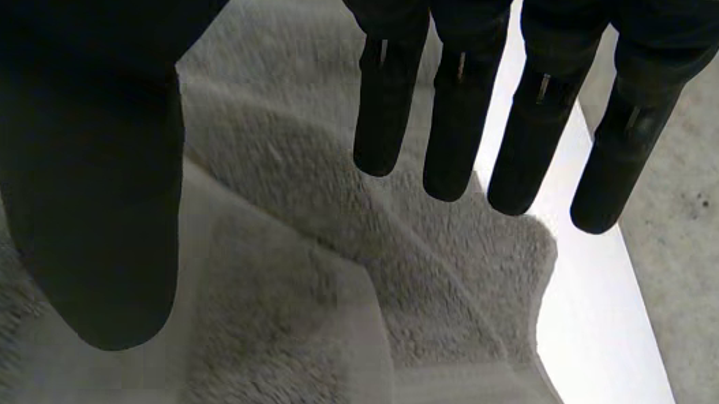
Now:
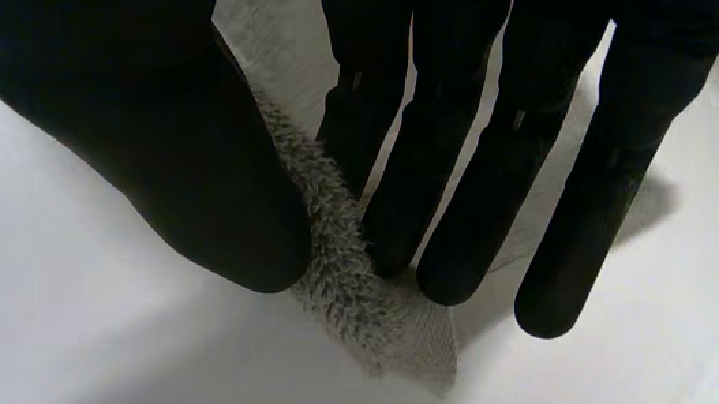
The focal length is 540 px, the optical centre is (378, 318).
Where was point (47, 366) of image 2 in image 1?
out of view
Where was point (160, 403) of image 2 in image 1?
out of view
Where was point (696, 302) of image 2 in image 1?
out of view
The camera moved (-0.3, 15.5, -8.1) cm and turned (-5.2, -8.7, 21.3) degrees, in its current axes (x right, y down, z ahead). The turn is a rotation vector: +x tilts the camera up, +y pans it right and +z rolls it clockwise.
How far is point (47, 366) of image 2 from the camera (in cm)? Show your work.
Match in image 1: out of view, so can't triangulate
Depth by eye ≈ 15.9 cm
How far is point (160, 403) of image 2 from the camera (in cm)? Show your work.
Match in image 1: out of view, so can't triangulate
Depth by eye ≈ 16.8 cm
